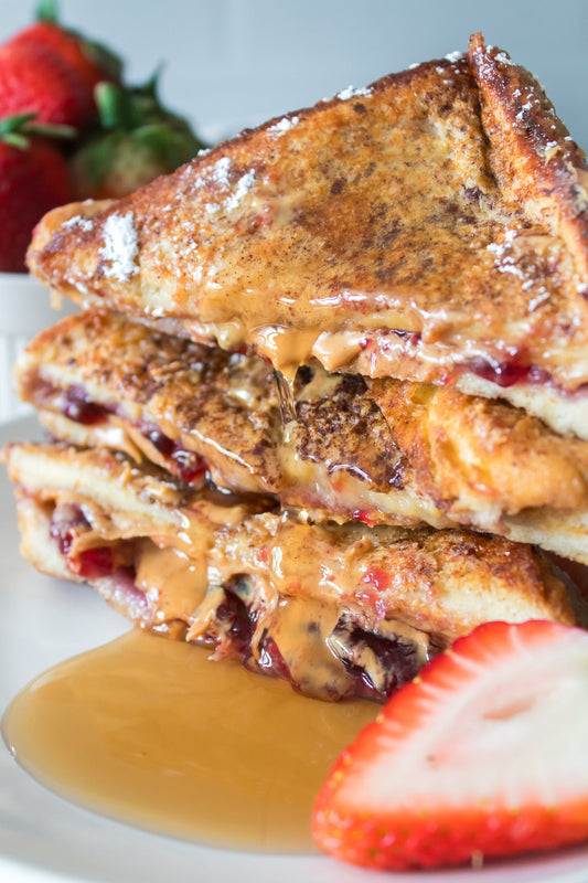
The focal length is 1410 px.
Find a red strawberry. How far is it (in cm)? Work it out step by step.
Location: (72, 51)
Opposite edges: (24, 29), (119, 74)
Apparent span = sqrt((119 - 24)**2 + (74 - 29)**2) = 105 px
Actual span ~ 2.6 cm
Distance from the camera = focal length * actual span / apparent span = 1410 * 2.6 / 105 = 34.9 cm
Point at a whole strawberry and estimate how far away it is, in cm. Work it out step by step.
Location: (130, 142)
Opposite edges: (74, 191), (168, 110)
Apparent span = sqrt((168 - 74)**2 + (191 - 110)**2) = 124 px
Actual span ~ 3.0 cm
Distance from the camera = focal length * actual span / apparent span = 1410 * 3.0 / 124 = 34.1 cm
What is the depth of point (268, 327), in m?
0.213
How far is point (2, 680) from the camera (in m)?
0.220
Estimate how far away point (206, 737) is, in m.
0.206
